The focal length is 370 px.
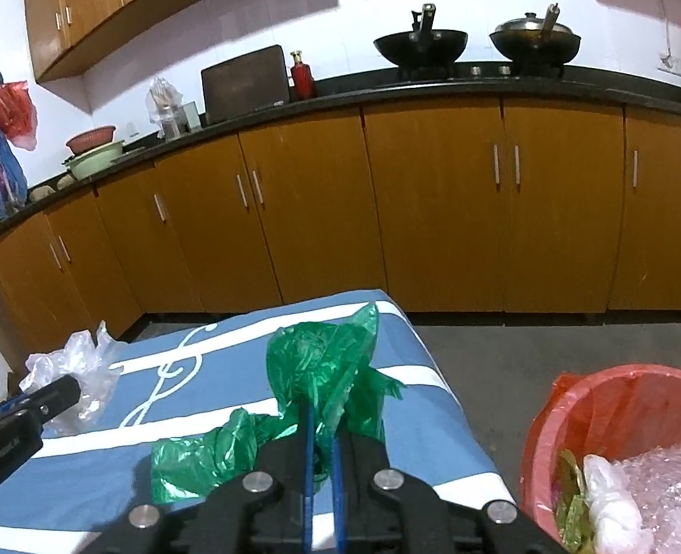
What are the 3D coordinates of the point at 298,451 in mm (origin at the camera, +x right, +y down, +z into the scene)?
(-11, 44, 86)

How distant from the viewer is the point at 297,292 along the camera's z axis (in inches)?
49.56

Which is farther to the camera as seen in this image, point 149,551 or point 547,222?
point 547,222

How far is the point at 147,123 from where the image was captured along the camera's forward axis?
1673 mm

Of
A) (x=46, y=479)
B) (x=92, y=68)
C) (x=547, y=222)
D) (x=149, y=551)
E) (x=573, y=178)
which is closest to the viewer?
(x=149, y=551)

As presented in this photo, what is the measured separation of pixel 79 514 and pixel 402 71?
1.366 meters

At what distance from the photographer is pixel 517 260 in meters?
1.006

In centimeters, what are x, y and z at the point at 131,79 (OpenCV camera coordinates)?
(-111.6, -113.1, 157.0)

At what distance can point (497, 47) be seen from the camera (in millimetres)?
976

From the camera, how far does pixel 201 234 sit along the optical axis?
1.240 m

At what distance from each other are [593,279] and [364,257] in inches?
29.30

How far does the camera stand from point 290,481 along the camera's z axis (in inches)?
2.96

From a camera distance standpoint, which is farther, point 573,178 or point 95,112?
point 95,112

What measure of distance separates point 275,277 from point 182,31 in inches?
53.76

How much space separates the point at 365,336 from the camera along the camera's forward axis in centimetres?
13.1

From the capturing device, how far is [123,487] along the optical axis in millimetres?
244

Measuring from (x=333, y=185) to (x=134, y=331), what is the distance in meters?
1.157

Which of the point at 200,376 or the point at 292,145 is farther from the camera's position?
the point at 292,145

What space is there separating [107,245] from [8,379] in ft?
2.885

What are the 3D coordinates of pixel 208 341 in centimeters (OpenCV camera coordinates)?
(-16.7, 7.9, 43.8)

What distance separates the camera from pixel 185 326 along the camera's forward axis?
149.3cm

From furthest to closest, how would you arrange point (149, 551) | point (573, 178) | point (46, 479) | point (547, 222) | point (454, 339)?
1. point (454, 339)
2. point (547, 222)
3. point (573, 178)
4. point (46, 479)
5. point (149, 551)

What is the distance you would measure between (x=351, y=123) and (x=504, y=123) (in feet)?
1.354
